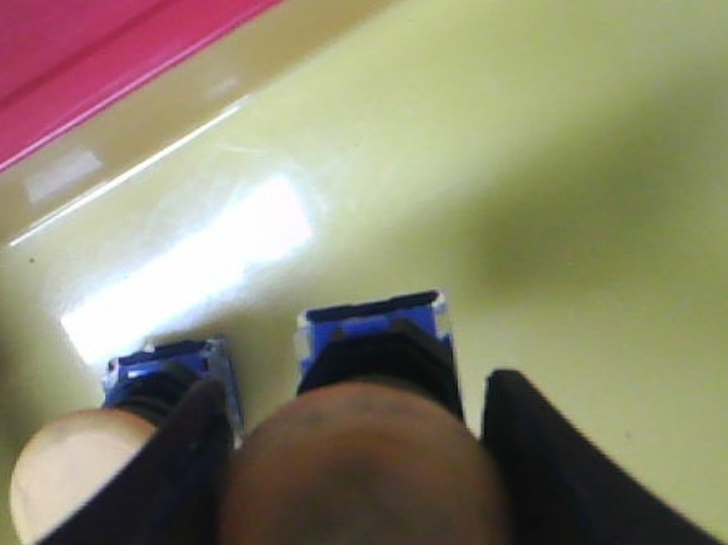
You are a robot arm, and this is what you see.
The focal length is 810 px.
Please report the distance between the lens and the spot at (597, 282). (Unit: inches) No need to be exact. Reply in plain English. From where the picture was taken, the spot at (597, 282) is about 9 in away.
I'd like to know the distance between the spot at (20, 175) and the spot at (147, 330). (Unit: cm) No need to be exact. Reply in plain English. The distance of the spot at (20, 175) from the spot at (147, 330) is about 6 cm.
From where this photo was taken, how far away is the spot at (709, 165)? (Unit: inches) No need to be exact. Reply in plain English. The camera is separated from the spot at (709, 165) by 9 in.
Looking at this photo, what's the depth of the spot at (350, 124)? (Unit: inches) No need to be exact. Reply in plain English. Relative to the camera, the spot at (350, 124) sits at a depth of 9 in.
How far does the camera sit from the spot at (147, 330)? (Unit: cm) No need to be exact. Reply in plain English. The distance between the lens and the spot at (147, 330) is 24 cm.
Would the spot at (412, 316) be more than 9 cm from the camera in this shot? yes
